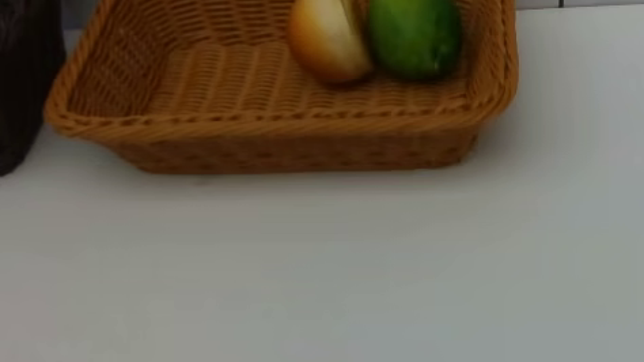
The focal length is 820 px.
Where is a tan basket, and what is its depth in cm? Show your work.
Pixel: (271, 136)
Edge pixels: (58, 77), (518, 55)
Span in the image = sqrt((518 - 58)**2 + (77 - 55)**2) = 461 px
Real span ~ 27.8 cm
Depth = focal length * real span / span in the image = 820 * 27.8 / 461 = 49.4 cm
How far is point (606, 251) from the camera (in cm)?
45.6
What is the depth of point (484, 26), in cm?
55.3
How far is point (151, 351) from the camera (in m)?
0.432
